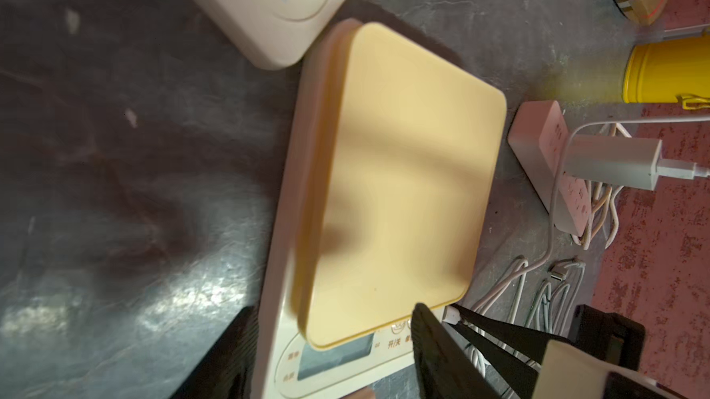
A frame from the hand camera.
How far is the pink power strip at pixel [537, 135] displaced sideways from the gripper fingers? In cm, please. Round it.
17 cm to the right.

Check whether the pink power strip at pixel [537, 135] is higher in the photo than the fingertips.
Yes.

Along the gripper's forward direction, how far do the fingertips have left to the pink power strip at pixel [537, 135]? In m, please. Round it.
0.15 m.

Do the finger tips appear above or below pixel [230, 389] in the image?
Above.

